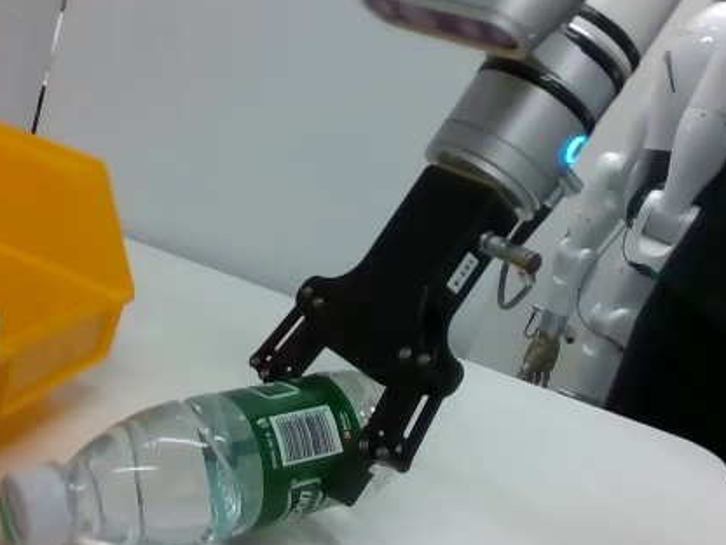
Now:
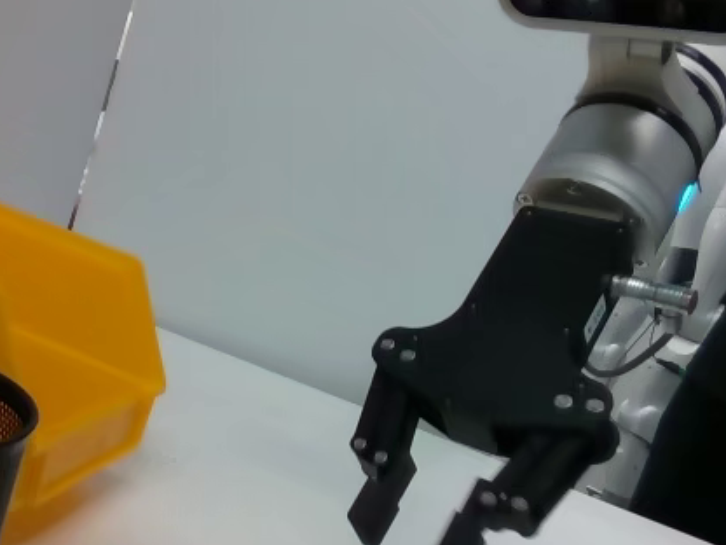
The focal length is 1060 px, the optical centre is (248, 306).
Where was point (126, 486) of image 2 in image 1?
[97, 396]
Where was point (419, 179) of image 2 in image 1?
[392, 77]
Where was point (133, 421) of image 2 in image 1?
[102, 330]
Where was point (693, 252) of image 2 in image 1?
[666, 154]
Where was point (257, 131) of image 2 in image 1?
[223, 30]
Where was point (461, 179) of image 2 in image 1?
[435, 76]
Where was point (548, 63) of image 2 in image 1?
out of view
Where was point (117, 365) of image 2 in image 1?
[84, 273]
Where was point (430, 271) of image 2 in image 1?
[403, 173]
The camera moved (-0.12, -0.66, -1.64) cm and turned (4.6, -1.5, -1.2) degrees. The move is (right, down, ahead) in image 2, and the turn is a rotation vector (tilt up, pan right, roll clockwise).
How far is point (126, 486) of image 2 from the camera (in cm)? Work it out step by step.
Same point in image 1: (97, 396)
Lens distortion: small
Corrected for the turn = (97, 396) rotated by (-4.6, 1.5, 1.2) degrees = (121, 479)
Shift in y = 479 - 486 = -7 px, too small to triangulate
Depth by eye ≈ 58.3 cm
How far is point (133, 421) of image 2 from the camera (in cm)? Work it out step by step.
Same point in image 1: (102, 330)
Lens distortion: small
Corrected for the turn = (102, 330) rotated by (-4.6, 1.5, 1.2) degrees = (128, 412)
Shift in y = 412 - 421 = -9 px, too small to triangulate
Depth by eye ≈ 55.6 cm
